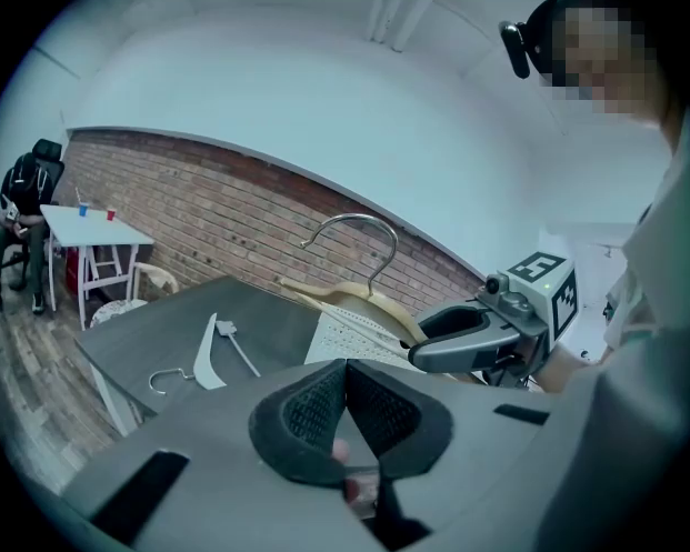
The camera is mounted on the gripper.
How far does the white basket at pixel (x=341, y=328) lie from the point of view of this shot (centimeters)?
around 39.7 centimetres
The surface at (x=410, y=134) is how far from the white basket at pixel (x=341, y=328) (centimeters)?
around 111.3 centimetres
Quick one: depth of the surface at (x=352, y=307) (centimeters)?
around 13.4 centimetres
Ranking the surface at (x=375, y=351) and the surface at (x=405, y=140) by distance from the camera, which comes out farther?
the surface at (x=405, y=140)
